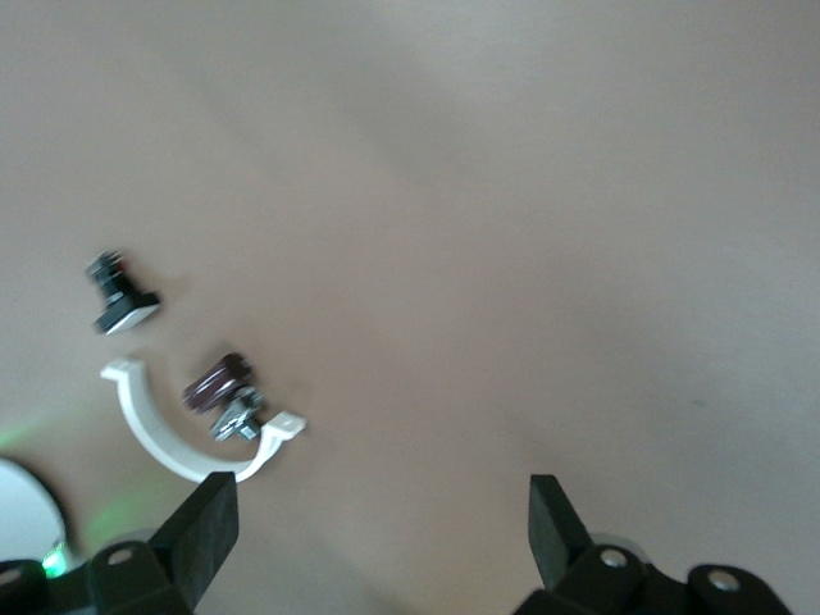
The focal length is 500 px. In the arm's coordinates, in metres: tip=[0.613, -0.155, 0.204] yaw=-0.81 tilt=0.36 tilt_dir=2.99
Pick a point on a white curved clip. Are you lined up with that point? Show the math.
White curved clip: at (169, 449)
Where the gripper would land: (482, 313)
Offset right in the image ≈ -0.298 m
Offset up in the image ≈ -0.154 m
Image right, in the arm's axes = (cos(yaw), sin(yaw)) = (cos(-0.81), sin(-0.81)) = (0.689, -0.724)
Image up, in the arm's axes = (-sin(yaw), cos(yaw)) = (0.724, 0.689)
Move = offset right · image right + offset up · image up = -0.298 · (0.689, -0.724) + (-0.154) · (0.724, 0.689) = (-0.317, 0.110) m
Goal = tip + move = (0.613, -0.155) + (-0.317, 0.110) = (0.296, -0.045) m
Distance to move = √((-0.317)² + 0.110²) = 0.336 m
Lined up (within 0.02 m)? 0.336 ≥ 0.02, so no
